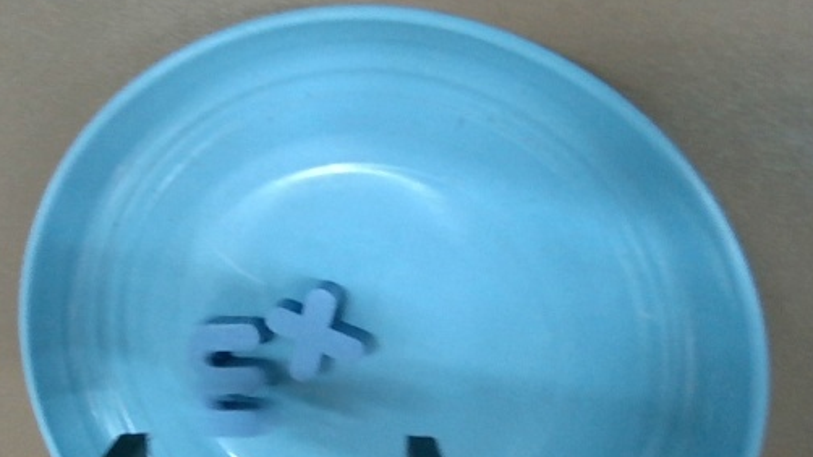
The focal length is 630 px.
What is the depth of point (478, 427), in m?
0.186
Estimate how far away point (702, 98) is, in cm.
15.5
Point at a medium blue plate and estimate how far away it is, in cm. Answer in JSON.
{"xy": [544, 274], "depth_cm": 16.8}
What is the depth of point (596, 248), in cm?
16.1
